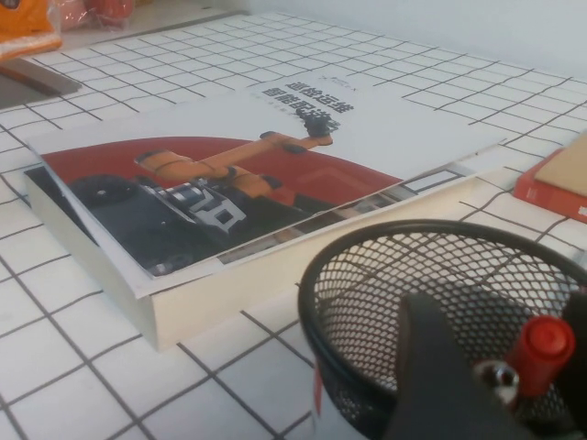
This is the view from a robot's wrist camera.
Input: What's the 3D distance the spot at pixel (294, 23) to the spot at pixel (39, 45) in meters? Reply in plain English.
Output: The distance from the spot at pixel (294, 23) to the spot at pixel (39, 45) is 0.410 m.
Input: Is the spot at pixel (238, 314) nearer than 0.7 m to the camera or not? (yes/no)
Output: yes
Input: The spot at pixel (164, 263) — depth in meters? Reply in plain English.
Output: The z-distance from the camera to the spot at pixel (164, 263) is 0.280 m.
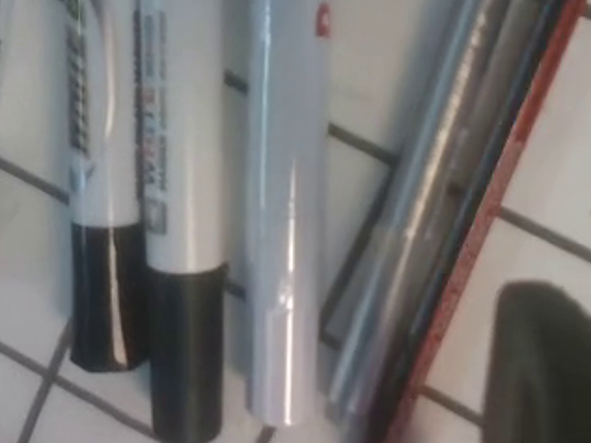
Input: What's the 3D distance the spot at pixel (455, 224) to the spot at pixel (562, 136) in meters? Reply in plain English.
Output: The distance from the spot at pixel (455, 224) to the spot at pixel (562, 136) is 0.025 m.
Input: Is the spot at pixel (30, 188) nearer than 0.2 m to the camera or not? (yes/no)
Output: no
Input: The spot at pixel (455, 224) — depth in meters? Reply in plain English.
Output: The z-distance from the camera to the spot at pixel (455, 224) is 0.218 m.
